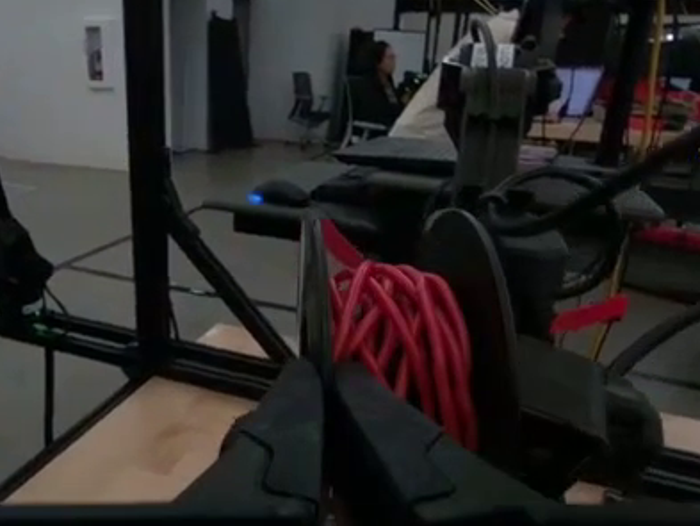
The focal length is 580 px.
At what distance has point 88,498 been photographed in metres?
0.507

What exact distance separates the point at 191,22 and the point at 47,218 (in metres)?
2.604

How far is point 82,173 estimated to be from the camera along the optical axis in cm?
522.6

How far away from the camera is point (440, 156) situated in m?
1.070

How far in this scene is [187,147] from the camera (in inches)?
230.89

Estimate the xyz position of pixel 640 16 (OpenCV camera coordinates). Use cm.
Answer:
(55.8, -47.7, 122.7)

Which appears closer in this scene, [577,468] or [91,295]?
[577,468]

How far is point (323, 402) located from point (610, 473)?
5.90 inches

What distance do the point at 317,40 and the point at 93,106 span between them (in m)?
2.268

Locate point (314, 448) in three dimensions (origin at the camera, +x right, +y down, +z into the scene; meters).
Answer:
(-0.004, 0.022, 0.068)

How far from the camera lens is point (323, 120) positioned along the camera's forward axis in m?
5.857

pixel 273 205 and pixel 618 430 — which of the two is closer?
pixel 618 430

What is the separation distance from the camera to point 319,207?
43.83 inches

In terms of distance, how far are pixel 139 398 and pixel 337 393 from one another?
657mm

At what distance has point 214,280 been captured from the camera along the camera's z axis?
674 mm

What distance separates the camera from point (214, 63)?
5611 millimetres

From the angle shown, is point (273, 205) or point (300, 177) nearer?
point (273, 205)
